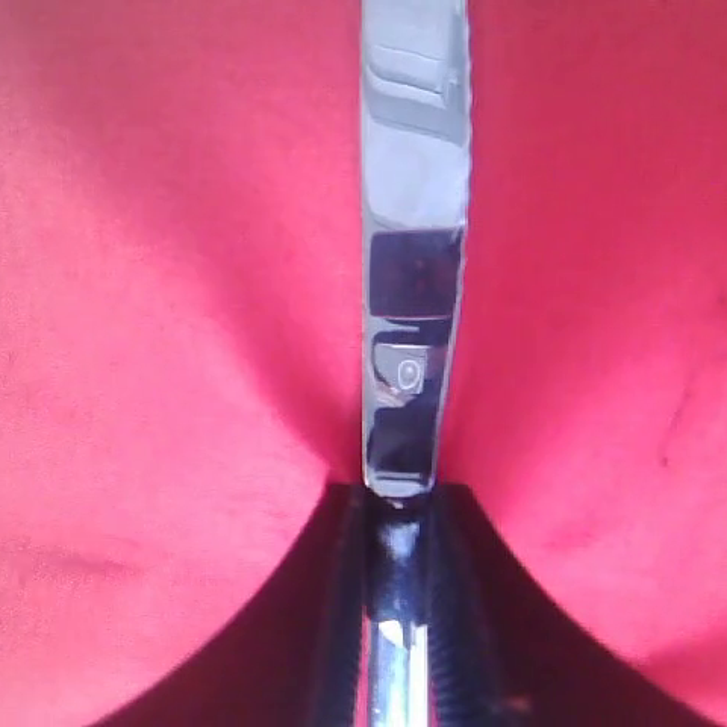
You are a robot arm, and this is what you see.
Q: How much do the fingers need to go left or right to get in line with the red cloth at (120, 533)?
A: Around 2 inches left.
